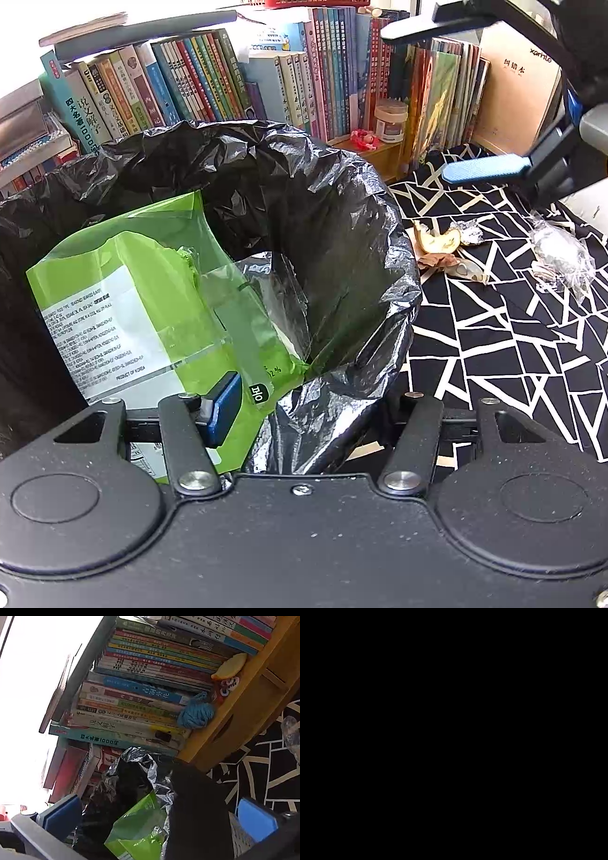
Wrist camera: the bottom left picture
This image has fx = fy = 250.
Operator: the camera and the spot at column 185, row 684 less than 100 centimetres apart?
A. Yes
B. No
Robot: A.
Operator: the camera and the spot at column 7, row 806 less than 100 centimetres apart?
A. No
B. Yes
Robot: B.
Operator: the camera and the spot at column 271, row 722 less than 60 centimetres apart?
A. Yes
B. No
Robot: A.
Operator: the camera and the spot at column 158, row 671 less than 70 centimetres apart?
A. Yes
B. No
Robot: A.
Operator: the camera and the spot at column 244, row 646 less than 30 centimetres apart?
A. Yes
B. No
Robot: B.
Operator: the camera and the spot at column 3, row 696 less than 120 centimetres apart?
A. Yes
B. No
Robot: A.
